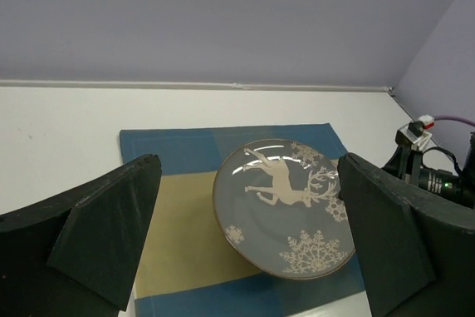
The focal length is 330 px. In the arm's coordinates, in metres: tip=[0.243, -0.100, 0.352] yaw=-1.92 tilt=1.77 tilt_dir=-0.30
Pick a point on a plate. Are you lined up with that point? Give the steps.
Plate: at (281, 215)
Going straight down, the gripper lands: below the image
Gap right in the image ≈ 0.103 m
Gap up in the image ≈ 0.160 m
Image right, in the arm's axes = (cos(yaw), sin(yaw)) = (cos(-1.92), sin(-1.92)) = (-0.342, -0.940)
Image up, in the arm's axes = (-sin(yaw), cos(yaw)) = (0.940, -0.342)
Move = gap right · image right + gap up · image up = 0.103 · (-0.342, -0.940) + 0.160 · (0.940, -0.342) = (0.115, -0.152) m
New position = tip + move = (0.243, -0.100) + (0.115, -0.152) = (0.358, -0.252) m
Distance to move = √(0.115² + (-0.152)²) = 0.191 m
Lined up (within 0.02 m)? 0.191 ≥ 0.02, so no
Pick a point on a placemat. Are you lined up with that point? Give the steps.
Placemat: at (192, 274)
Going straight down, the gripper lands: below the image
Gap right in the image ≈ 0.001 m
Gap up in the image ≈ 0.106 m
Image right, in the arm's axes = (cos(yaw), sin(yaw)) = (cos(-1.92), sin(-1.92)) = (-0.342, -0.940)
Image up, in the arm's axes = (-sin(yaw), cos(yaw)) = (0.940, -0.342)
Move = gap right · image right + gap up · image up = 0.001 · (-0.342, -0.940) + 0.106 · (0.940, -0.342) = (0.099, -0.037) m
New position = tip + move = (0.243, -0.100) + (0.099, -0.037) = (0.342, -0.137) m
Distance to move = √(0.099² + (-0.037)²) = 0.106 m
Lined up (within 0.02 m)? 0.106 ≥ 0.02, so no
